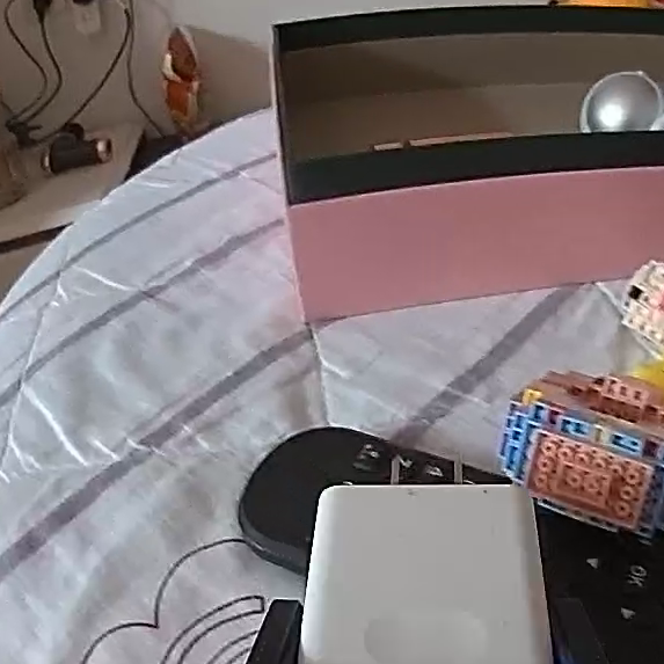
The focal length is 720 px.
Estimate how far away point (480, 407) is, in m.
0.21
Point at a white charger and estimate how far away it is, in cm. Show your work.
Position in the image: (425, 633)
Opposite edges: (301, 636), (548, 636)
Size in the image = 548 - 301 = 247 px
Actual size ≈ 3.6 cm
Distance = focal length · actual size / size in the image = 720 · 3.6 / 247 = 10.5 cm
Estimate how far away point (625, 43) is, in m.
0.41
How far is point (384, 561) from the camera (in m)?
0.11
